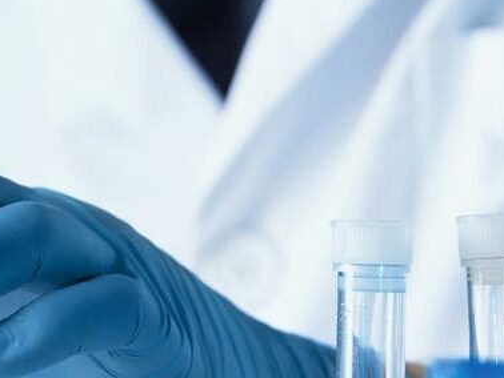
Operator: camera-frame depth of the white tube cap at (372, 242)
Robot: 0.556 m, roughly.
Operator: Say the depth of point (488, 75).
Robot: It's roughly 0.796 m from the lens.
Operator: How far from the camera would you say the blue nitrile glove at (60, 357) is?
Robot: The depth is 0.581 m.
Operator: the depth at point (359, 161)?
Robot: 0.811 m from the camera.
